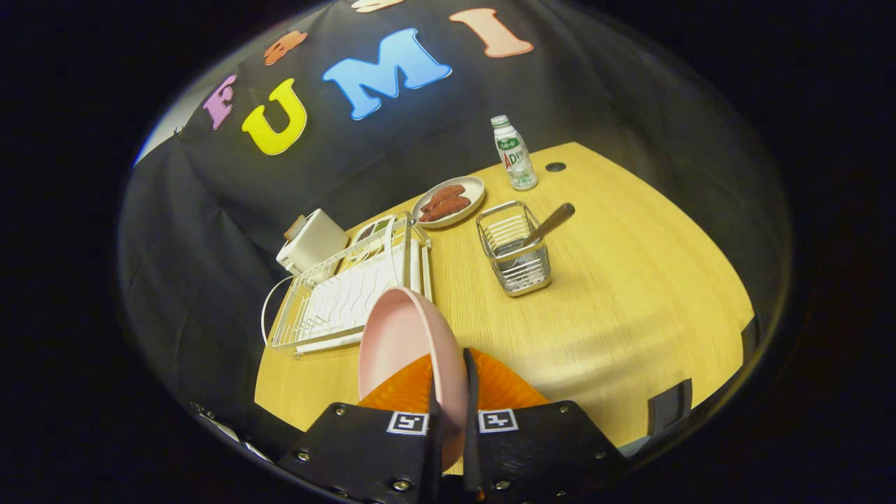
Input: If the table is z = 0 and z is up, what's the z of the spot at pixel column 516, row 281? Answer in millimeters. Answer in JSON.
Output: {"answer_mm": 26}
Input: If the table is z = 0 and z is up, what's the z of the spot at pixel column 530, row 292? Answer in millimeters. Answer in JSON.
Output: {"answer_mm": 0}
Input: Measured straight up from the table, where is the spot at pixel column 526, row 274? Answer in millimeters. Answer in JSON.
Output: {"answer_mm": 31}
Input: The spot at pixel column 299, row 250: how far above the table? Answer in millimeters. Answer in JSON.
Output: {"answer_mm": 156}
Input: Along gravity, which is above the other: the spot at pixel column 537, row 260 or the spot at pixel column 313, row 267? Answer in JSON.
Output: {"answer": "spot at pixel column 313, row 267"}
